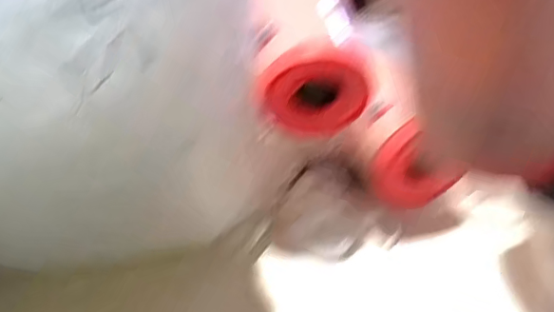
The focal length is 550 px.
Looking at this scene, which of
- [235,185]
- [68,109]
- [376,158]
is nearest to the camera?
[68,109]

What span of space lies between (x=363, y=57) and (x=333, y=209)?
238mm

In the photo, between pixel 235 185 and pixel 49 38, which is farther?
pixel 235 185

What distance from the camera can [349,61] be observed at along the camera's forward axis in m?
0.640

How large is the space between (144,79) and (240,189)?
0.256 m

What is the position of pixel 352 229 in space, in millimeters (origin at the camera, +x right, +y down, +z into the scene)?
(104, 103, 782)

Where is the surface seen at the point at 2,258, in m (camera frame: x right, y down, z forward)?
(-0.307, 0.114, 0.589)

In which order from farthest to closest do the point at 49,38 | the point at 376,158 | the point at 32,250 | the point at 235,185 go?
the point at 376,158 → the point at 235,185 → the point at 32,250 → the point at 49,38

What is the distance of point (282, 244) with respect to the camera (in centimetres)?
76.9

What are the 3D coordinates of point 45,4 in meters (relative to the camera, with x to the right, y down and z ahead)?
(-0.165, -0.108, 0.377)

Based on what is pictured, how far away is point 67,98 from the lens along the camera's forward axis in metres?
0.435

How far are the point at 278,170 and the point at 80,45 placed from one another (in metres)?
0.388

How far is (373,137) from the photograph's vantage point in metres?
0.754

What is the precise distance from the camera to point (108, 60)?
0.429 m

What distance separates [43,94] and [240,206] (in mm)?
315

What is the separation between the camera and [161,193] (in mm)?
585

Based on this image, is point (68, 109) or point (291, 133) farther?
point (291, 133)

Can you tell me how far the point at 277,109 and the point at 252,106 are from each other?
54 millimetres

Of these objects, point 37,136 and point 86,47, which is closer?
point 86,47

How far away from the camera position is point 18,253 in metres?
0.590

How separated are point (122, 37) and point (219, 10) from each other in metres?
0.102

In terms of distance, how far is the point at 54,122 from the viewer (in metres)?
0.457

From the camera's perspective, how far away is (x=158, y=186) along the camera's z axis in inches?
22.74
